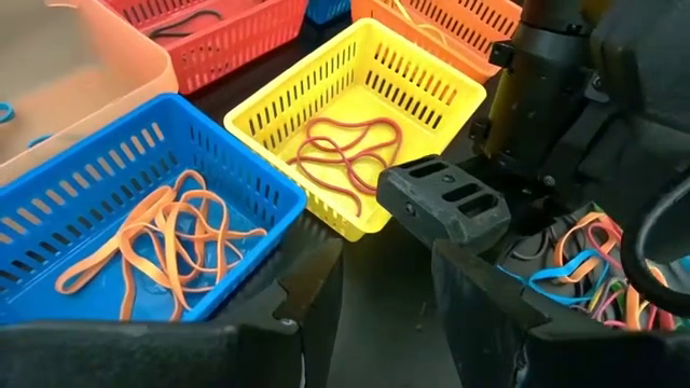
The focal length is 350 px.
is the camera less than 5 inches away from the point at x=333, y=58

no

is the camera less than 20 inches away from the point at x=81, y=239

yes

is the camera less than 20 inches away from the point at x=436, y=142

yes

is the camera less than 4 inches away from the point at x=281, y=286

yes

